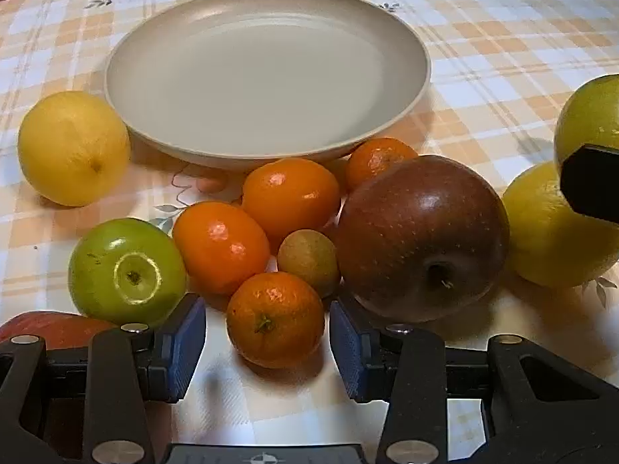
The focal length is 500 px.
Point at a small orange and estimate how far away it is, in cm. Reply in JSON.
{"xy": [276, 319], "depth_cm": 16.7}
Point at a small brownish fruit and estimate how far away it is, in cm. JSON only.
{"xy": [309, 261], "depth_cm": 18.9}
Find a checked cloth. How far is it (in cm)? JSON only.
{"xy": [543, 17], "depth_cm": 38.1}
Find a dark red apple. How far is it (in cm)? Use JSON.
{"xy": [423, 238], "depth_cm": 16.1}
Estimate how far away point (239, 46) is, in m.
0.337
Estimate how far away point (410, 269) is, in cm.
16.4
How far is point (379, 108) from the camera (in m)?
0.280
